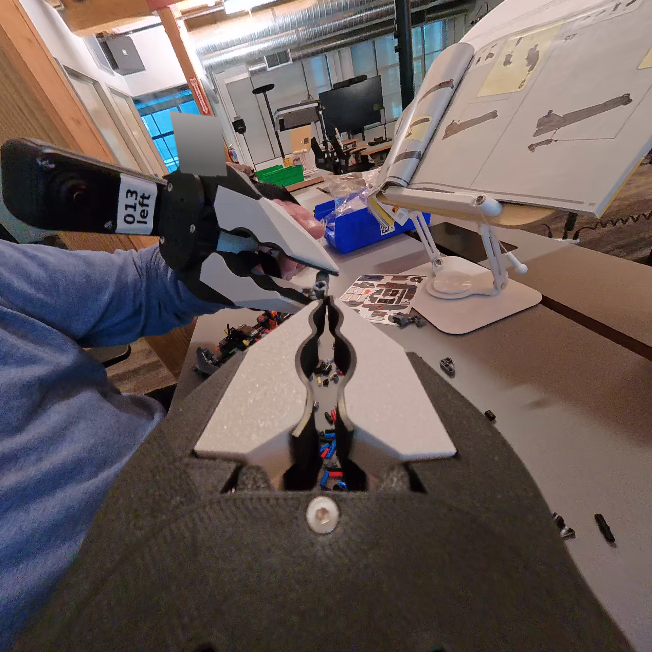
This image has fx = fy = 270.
**Question:** I need to know which of the partial build @ (243, 335) and the open instruction booklet @ (529, 123) is farther from the camera.
a) the open instruction booklet
b) the partial build
**Answer:** b) the partial build

**Question:** Find the distance between the sticker sheet @ (381, 296) and the camera.
a) 30 inches
b) 44 inches
c) 14 inches
d) 21 inches
**Answer:** d) 21 inches

**Question:** Quick one: how much further out is point (41, 243) than point (123, 364)?
a) 25 inches
b) 48 inches
**Answer:** a) 25 inches

**Question:** So is point (491, 452) further from the camera than 1 inch, would you say?
a) Yes
b) No
**Answer:** a) Yes

**Question:** whats closer to the camera point (301, 145) or point (279, 187)
a) point (279, 187)
b) point (301, 145)
**Answer:** a) point (279, 187)

